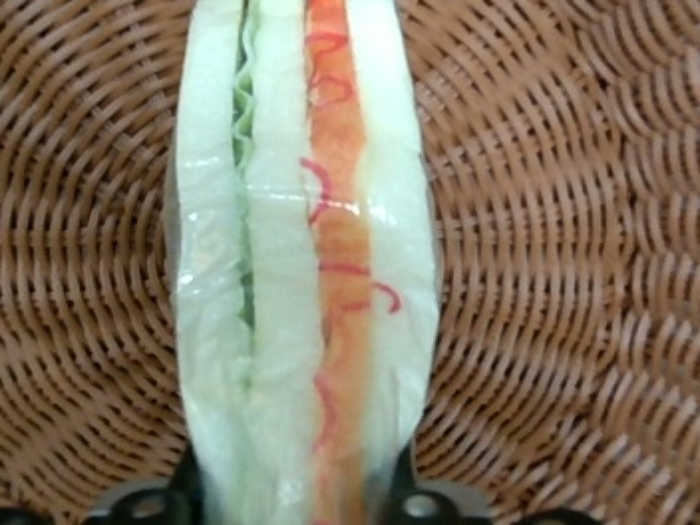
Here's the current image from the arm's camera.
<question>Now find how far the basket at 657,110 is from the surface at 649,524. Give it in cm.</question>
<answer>11.3 cm</answer>
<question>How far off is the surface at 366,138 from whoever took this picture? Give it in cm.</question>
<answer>14.9 cm</answer>
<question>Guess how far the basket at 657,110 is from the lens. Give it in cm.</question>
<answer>20.4 cm</answer>
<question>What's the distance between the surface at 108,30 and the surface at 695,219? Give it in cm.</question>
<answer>16.7 cm</answer>
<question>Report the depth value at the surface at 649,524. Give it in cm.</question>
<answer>21.4 cm</answer>
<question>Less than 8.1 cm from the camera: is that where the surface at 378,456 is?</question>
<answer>No</answer>
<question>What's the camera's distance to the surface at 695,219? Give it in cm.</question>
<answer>20.6 cm</answer>
